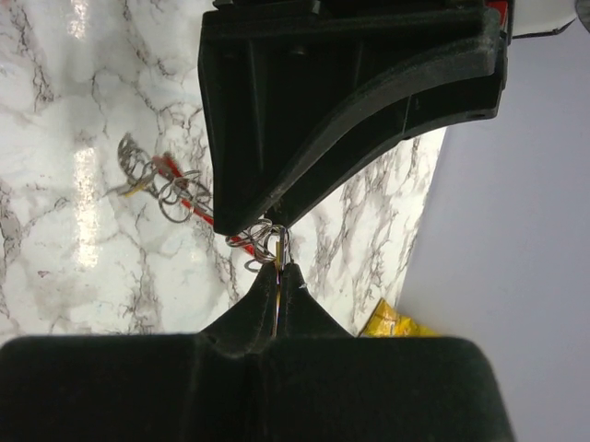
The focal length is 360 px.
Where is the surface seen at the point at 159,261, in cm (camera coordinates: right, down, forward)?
(-15.2, 4.2, 39.5)

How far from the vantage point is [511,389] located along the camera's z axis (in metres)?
0.581

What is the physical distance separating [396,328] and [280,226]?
588 mm

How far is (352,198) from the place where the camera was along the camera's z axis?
55.5cm

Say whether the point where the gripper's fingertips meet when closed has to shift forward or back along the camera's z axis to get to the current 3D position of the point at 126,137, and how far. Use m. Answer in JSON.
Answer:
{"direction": "forward", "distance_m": 0.186}

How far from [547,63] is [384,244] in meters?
0.367

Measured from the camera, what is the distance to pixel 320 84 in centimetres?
13.0

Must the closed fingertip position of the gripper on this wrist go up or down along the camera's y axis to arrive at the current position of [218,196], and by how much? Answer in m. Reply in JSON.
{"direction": "up", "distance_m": 0.031}

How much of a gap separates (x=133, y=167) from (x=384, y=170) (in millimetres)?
379

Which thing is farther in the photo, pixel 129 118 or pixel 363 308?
pixel 363 308

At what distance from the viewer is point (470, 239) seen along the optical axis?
630 mm

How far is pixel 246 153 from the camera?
5.89 inches

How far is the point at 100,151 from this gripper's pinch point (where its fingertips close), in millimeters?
261

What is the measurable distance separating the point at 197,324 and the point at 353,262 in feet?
0.905

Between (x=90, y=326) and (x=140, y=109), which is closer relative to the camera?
(x=140, y=109)

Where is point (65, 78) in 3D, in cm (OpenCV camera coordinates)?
(-19.0, -11.8, 29.3)

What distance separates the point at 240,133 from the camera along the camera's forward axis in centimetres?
15.0

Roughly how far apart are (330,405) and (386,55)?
0.367 feet

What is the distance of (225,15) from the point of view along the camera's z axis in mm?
130

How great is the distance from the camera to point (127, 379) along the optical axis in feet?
0.104

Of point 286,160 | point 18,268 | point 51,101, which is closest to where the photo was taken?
point 286,160

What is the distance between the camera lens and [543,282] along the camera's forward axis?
541mm

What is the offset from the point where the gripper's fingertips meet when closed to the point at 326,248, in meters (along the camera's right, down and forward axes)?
(0.051, 0.019, 0.407)

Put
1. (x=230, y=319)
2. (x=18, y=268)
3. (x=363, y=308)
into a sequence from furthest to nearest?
(x=363, y=308) → (x=18, y=268) → (x=230, y=319)

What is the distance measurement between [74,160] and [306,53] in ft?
0.896

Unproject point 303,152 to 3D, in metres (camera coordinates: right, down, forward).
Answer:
(0.002, -0.026, 0.136)

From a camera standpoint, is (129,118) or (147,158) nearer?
(129,118)
